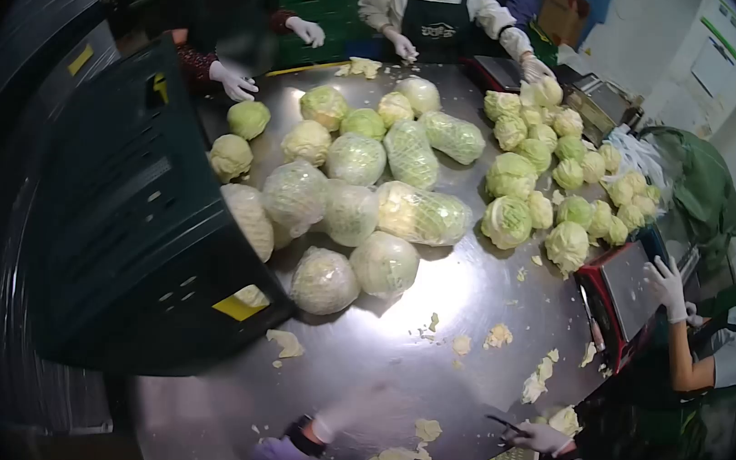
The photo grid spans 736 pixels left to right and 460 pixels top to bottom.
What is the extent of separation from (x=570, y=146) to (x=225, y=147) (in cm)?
105.4

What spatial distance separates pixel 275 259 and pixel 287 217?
167 mm

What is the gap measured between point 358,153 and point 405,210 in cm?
15.4

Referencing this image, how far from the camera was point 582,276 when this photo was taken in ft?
1.884

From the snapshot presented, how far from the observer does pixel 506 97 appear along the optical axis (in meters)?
0.736

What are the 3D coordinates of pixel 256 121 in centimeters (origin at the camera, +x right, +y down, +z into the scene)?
(-30.3, -29.3, 67.7)

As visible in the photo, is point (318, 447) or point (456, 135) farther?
point (456, 135)

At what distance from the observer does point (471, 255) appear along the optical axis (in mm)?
616

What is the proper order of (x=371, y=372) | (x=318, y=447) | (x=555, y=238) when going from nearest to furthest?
(x=318, y=447), (x=371, y=372), (x=555, y=238)

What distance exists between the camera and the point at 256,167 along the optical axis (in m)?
0.773

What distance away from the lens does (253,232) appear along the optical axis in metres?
0.418

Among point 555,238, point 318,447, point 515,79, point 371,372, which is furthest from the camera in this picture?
point 515,79

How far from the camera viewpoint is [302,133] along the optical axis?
1.999ft

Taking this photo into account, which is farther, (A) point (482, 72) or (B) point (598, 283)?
(A) point (482, 72)

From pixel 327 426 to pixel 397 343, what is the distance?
23.1 cm

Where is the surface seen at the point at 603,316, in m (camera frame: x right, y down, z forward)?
(0.607, 0.221, 0.505)

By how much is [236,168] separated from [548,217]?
2.582 feet

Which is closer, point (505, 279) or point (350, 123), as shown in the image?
point (505, 279)

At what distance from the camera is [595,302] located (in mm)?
534

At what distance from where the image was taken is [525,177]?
596 millimetres

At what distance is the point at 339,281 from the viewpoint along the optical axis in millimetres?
466

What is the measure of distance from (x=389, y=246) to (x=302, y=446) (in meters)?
0.361

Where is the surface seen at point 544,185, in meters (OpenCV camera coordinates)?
(0.562, -0.144, 0.756)
